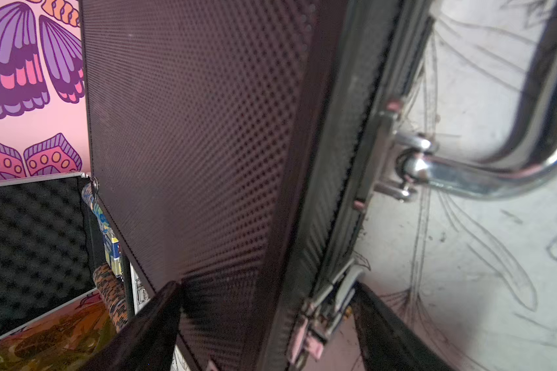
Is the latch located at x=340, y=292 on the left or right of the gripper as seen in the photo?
I'm going with right.

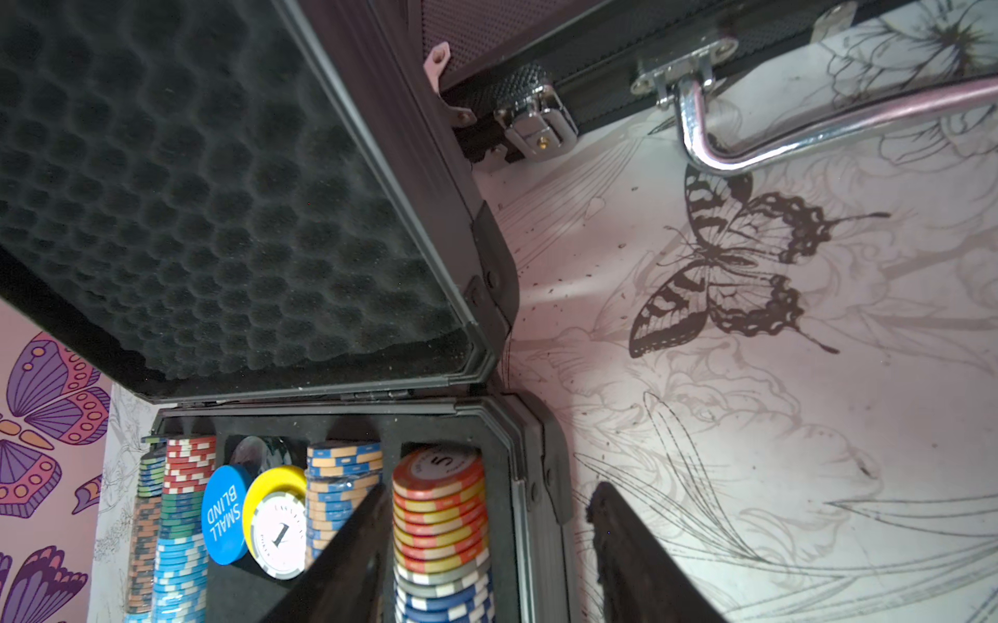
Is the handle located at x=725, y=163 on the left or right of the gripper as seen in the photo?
I'm going with right.

